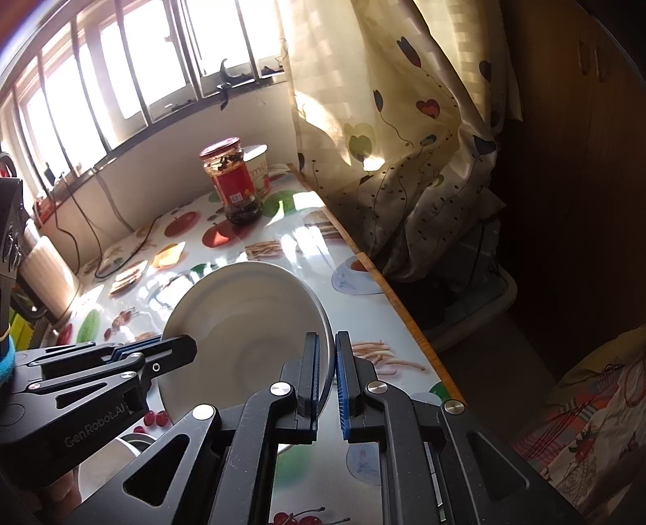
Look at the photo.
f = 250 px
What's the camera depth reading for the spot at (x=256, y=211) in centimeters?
38.3 cm or so.

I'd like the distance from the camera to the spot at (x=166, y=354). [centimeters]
I'd estimate 11.5 cm.

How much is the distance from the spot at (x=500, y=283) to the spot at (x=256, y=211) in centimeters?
Roughly 64.5 cm in a straight line.

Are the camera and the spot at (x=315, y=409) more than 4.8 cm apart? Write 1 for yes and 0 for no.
1

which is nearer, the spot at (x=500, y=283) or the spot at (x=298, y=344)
The nearer one is the spot at (x=298, y=344).

